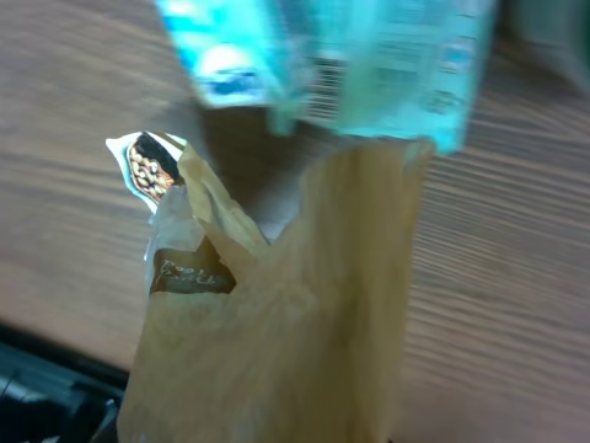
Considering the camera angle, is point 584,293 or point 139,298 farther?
point 139,298

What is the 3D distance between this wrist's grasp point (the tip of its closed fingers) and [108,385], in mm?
299

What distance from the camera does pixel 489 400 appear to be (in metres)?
0.27

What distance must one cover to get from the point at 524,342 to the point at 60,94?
11.57 inches

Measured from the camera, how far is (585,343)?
0.761 ft

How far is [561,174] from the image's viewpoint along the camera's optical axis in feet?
0.60

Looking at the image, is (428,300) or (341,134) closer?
(341,134)

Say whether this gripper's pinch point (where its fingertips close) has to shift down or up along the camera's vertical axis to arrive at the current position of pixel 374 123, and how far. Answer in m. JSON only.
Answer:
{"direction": "up", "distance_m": 0.075}

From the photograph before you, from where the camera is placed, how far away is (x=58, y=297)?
0.30 m

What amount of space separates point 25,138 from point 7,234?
9.3 centimetres

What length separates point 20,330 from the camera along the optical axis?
13.42 inches

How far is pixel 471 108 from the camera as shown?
17.4 cm

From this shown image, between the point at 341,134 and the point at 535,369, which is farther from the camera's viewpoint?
the point at 535,369

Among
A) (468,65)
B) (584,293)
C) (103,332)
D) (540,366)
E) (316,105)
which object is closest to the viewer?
(468,65)

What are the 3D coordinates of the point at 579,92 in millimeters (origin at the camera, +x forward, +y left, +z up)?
(165, -110, 50)

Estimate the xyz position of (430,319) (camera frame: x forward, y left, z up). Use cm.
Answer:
(24.3, -7.9, -5.7)

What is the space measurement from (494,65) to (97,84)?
18.4 centimetres

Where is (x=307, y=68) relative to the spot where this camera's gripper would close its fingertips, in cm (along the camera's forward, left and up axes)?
(6.4, -1.4, 9.5)

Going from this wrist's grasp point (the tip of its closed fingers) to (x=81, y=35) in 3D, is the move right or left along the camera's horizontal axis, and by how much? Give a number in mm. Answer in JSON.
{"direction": "left", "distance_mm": 94}

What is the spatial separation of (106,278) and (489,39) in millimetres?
268

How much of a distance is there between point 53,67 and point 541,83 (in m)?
0.23

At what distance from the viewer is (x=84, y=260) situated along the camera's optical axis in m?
0.27

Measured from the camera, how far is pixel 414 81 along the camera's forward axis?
0.509ft

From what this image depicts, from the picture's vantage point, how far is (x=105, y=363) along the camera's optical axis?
34.1cm

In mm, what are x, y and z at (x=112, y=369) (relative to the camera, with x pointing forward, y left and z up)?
(341, 163, -133)

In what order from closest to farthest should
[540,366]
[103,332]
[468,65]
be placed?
[468,65] → [540,366] → [103,332]

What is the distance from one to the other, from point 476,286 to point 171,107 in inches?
7.33
